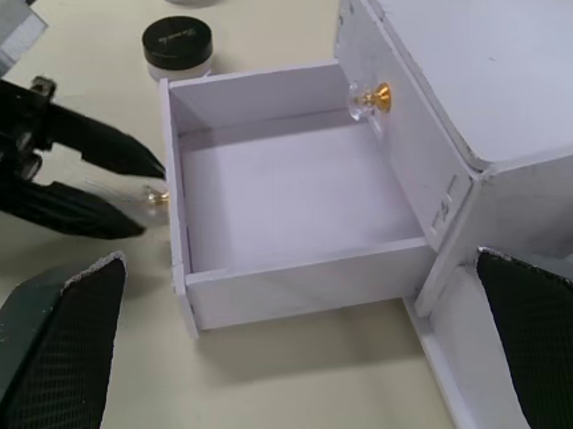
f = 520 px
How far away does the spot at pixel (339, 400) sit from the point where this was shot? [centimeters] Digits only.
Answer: 26
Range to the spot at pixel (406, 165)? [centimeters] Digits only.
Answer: 25
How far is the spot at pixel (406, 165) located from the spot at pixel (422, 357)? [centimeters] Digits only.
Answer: 10
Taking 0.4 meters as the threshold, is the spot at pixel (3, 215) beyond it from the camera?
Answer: No.
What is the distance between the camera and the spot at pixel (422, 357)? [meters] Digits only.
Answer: 0.27
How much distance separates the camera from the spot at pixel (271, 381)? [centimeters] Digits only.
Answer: 26
